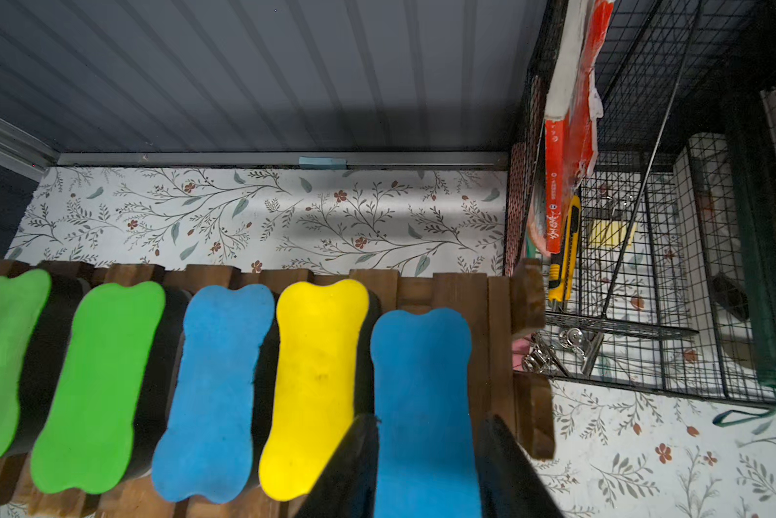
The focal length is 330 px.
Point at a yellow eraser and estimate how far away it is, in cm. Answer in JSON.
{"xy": [320, 315], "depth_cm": 13.0}
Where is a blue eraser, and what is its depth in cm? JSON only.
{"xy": [203, 456], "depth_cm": 11.7}
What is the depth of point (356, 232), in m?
0.465
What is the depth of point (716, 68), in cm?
34.1
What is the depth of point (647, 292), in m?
0.407
